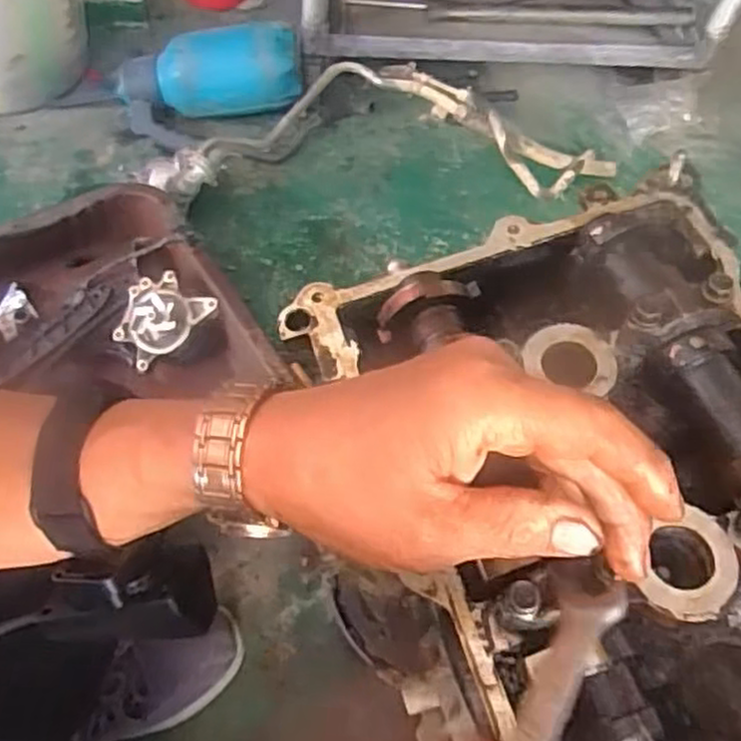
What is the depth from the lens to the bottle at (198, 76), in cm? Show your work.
Edges: (116, 82), (301, 64)
Actual span across the view ≈ 28.5 cm
Span in pixels = √((301 − 116)² + (82 − 64)²) = 186 px
Focal length ≈ 730 px
Depth = focal length × actual span / span in pixels = 730 × 28.5 / 186 = 111.9 cm
